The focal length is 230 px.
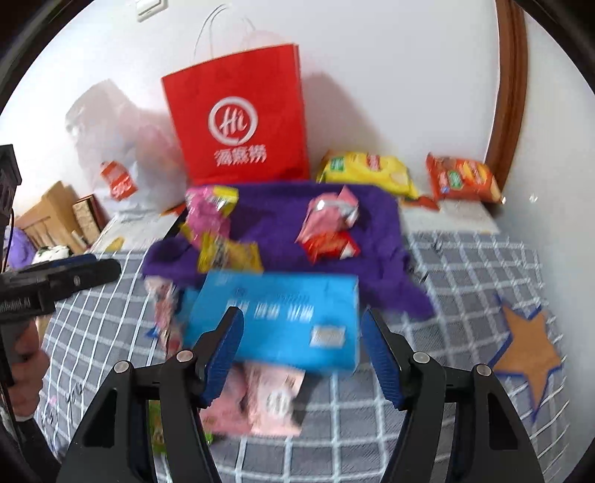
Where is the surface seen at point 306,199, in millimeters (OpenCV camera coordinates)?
(8, -92, 387)

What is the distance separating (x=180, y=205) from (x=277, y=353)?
0.406 m

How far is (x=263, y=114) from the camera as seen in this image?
0.305m

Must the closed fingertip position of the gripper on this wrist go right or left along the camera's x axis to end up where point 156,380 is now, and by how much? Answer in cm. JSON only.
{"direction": "left", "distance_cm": 5.3}

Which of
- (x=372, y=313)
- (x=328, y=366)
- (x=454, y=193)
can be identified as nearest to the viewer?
(x=372, y=313)

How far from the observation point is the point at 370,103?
0.383 m

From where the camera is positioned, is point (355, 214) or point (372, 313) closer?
point (372, 313)

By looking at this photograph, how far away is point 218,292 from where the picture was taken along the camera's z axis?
207 millimetres

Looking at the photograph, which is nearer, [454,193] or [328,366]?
[328,366]

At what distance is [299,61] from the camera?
0.871 feet

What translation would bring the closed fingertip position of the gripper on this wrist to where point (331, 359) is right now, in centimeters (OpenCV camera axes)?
(2.1, 4.6, 3.3)

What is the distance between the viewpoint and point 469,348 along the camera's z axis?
0.192 metres

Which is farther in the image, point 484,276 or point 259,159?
point 259,159

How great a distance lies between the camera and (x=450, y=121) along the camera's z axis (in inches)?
14.78

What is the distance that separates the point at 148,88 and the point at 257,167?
37.2 centimetres

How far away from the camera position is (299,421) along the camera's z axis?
0.171 m

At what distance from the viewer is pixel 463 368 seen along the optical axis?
0.585 ft

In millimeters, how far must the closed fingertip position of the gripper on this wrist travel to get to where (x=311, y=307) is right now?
63

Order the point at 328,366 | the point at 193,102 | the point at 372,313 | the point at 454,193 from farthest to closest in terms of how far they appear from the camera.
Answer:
the point at 454,193, the point at 193,102, the point at 328,366, the point at 372,313

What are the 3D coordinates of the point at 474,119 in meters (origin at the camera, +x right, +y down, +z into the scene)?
(0.405, -0.314, 0.354)

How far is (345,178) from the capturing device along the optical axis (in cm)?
38.3

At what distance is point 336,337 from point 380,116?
1.454 ft

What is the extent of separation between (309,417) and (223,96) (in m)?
0.433

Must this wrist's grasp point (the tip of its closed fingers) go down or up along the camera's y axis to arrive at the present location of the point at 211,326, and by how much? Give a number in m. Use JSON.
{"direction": "down", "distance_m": 0.028}

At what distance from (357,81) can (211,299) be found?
459mm

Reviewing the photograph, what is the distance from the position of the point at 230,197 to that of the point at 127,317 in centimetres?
23.7

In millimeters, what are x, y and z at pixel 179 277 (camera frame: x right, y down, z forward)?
(-154, 31, 259)
